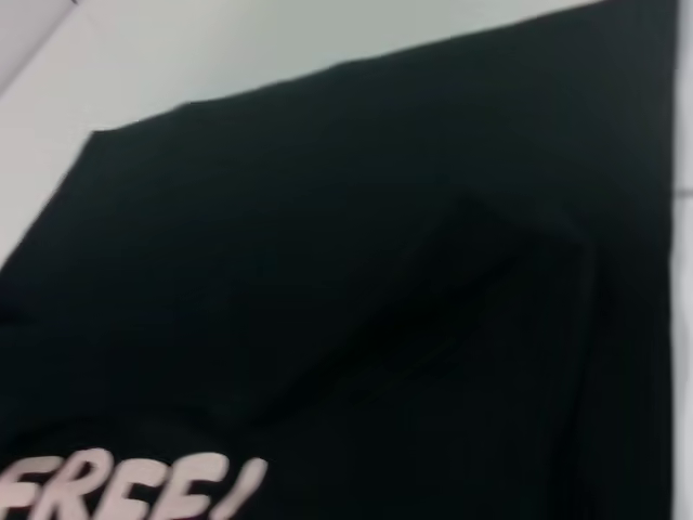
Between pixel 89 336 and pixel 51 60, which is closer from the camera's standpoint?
pixel 89 336

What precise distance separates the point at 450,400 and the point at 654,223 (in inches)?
4.88

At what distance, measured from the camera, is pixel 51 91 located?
81.4 centimetres

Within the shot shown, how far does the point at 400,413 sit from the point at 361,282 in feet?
0.285

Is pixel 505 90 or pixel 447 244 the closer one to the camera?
pixel 447 244

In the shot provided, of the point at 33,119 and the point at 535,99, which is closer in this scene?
the point at 535,99

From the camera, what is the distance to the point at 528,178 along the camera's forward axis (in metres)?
0.354

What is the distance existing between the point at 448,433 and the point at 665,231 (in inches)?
5.28

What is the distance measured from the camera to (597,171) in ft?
1.106

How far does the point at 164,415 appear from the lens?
36.2cm

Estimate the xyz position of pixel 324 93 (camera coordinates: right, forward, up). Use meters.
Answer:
(-0.023, 0.514, 0.131)

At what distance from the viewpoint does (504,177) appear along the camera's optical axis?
36.3 centimetres

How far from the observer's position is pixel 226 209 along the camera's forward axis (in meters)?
0.469

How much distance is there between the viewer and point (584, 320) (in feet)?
0.940

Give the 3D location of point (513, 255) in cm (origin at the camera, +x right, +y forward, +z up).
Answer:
(7.9, 32.2, 0.3)

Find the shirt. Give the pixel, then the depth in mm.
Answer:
(379, 272), 358 mm

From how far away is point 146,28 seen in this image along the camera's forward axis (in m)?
0.806

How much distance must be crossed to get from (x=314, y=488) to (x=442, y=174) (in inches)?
7.56
